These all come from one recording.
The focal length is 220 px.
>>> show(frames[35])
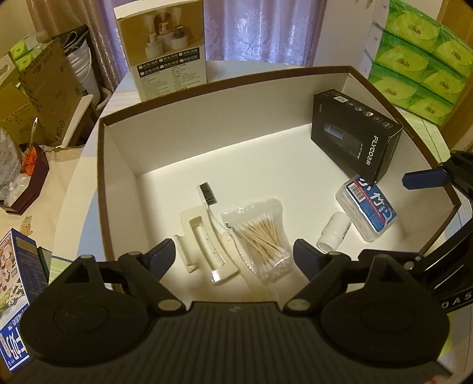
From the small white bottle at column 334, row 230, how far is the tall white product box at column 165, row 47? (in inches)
14.1
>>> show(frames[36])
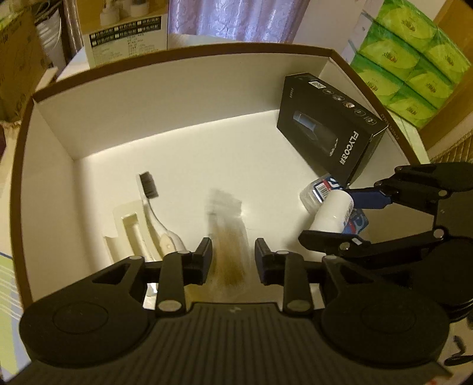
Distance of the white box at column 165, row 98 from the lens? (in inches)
8.1
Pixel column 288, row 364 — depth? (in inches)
1.5
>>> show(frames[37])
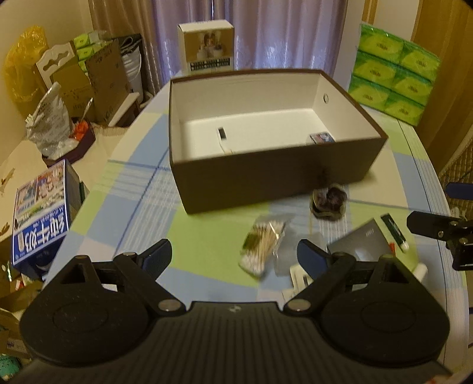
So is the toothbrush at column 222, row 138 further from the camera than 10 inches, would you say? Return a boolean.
true
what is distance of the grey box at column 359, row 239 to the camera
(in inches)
10.0
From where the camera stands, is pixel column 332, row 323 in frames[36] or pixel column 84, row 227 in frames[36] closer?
pixel column 332, row 323 in frames[36]
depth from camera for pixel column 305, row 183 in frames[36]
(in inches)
10.5
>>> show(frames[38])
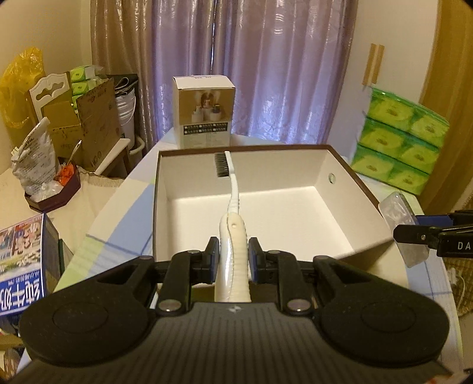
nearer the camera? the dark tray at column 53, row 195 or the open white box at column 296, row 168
open white box
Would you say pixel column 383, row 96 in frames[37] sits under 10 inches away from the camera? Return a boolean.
false
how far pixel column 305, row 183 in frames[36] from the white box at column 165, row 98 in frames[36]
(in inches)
7.5
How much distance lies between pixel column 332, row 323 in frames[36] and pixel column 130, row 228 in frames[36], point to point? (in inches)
7.5
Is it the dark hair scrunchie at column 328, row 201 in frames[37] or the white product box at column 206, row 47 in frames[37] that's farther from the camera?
white product box
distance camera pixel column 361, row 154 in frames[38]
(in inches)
21.2
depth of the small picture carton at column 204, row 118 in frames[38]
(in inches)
19.5
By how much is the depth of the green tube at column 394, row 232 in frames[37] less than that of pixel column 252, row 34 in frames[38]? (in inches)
31.5
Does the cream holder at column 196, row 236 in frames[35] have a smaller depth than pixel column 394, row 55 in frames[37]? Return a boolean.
true
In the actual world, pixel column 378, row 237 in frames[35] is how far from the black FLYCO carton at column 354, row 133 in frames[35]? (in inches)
5.8
